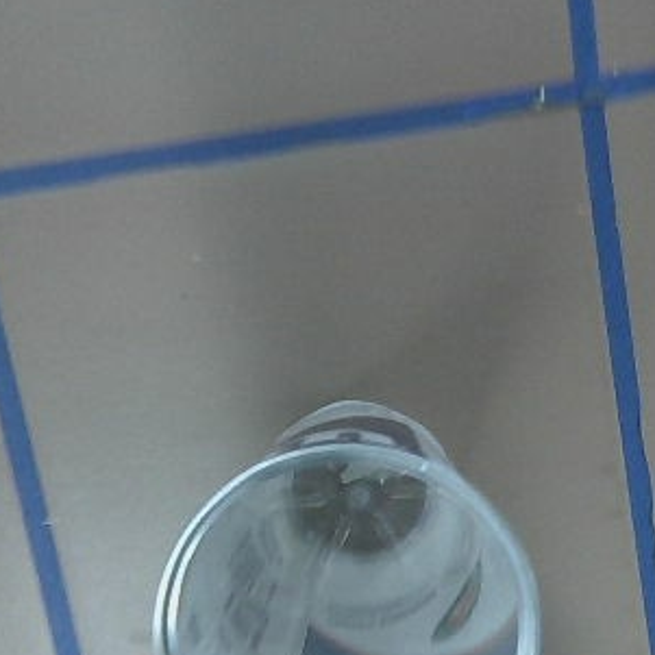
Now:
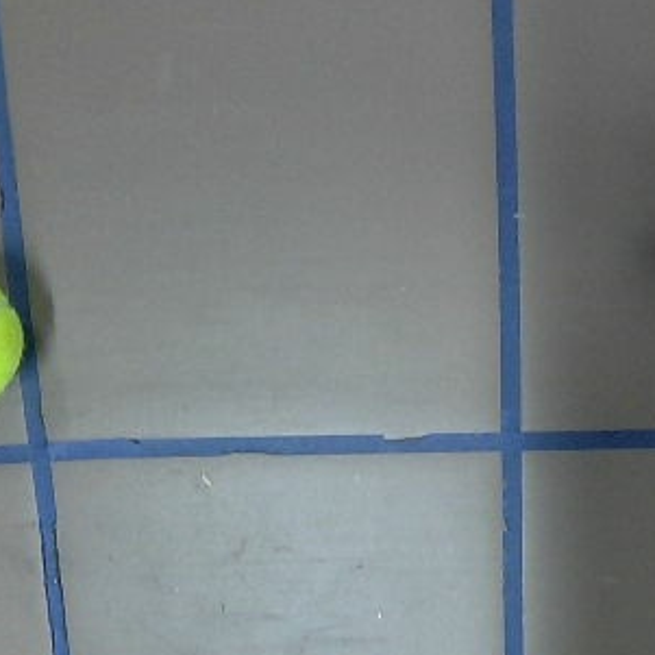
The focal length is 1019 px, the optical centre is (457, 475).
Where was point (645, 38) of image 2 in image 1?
[156, 303]
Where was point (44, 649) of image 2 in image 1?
out of view
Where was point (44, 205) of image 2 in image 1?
out of view
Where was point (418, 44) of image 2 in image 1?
out of view
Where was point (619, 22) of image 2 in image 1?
[122, 290]
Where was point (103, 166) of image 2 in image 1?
out of view
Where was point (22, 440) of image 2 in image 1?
out of view
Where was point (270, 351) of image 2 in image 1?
out of view
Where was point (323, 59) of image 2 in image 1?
out of view
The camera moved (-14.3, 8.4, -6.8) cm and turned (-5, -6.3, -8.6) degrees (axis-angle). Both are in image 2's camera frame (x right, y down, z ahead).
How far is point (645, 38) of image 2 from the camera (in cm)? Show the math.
In image 1: (156, 303)
Lens distortion: small
Corrected for the turn = (156, 303) rotated by (5, 6.3, 8.6) degrees = (305, 181)
Disparity in x = 305 - 645 = -340 px
Pixels from centre = 305 - 457 = -152 px
Depth = (focal length · move right - pixels from centre · move ahead) / disparity = (1019 · (-14.3) - (-152) · (-6.8)) / (-340) = (-14571.7 - 1033.6) / (-340) = -15605.3 / (-340) = 45.9 cm
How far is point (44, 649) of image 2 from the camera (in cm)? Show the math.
In image 1: out of view, so can't triangulate
Estimated depth ≈ 53.5 cm
